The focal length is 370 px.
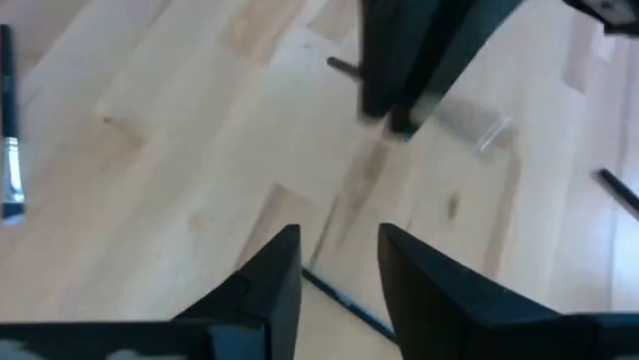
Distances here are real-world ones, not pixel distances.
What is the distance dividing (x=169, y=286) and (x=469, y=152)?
23.8 centimetres

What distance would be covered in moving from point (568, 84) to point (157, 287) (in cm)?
38.1

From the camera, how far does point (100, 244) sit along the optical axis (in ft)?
0.710

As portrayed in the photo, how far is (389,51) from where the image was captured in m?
0.111

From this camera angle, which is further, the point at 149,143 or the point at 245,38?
the point at 245,38

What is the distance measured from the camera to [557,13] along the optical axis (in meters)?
0.369

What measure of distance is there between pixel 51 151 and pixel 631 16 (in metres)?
0.299

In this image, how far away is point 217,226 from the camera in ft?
0.772

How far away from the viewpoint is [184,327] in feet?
0.112

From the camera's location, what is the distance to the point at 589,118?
1.104ft

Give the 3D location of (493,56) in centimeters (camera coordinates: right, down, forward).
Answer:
(15.5, -11.1, 33.2)

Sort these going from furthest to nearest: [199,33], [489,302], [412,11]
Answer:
[199,33] > [412,11] > [489,302]

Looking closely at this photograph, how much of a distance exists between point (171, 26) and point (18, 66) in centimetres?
10.2

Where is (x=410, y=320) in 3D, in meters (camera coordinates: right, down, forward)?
(0.020, 0.031, 0.083)

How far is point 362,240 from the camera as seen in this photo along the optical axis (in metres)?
0.255

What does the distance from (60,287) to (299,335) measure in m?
0.141

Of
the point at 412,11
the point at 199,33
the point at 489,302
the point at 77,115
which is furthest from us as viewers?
the point at 199,33

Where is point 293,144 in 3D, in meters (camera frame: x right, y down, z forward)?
(-0.019, -0.025, 0.263)

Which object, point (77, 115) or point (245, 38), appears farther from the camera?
point (245, 38)

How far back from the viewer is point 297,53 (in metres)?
0.286

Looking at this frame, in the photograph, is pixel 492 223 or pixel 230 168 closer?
pixel 230 168

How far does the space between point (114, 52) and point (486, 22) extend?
9.57 inches

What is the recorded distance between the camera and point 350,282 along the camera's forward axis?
24.5 cm
